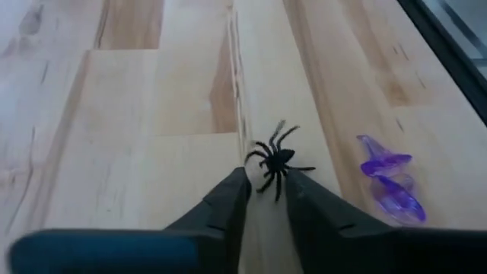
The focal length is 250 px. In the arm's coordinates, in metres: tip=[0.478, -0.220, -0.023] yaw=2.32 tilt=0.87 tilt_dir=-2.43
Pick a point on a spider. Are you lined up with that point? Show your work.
Spider: at (275, 159)
Going straight down, the gripper lands at: (267, 184)
Gap right in the picture ≈ 0.005 m
Gap up in the picture ≈ 0.012 m
Picture right, in the arm's axes = (cos(yaw), sin(yaw)) = (cos(2.32), sin(2.32)) = (-0.681, 0.732)
Picture up, in the arm's axes = (-sin(yaw), cos(yaw)) = (-0.732, -0.681)
Move = gap right × picture right + gap up × picture up = 0.005 × (-0.681, 0.732) + 0.012 × (-0.732, -0.681) = (-0.012, -0.005) m
New position = tip + move = (0.478, -0.220) + (-0.012, -0.005) = (0.466, -0.225) m
Distance to move = √((-0.012)² + (-0.005)²) = 0.013 m
Lined up (within 0.02 m)? 0.013 < 0.02, so yes
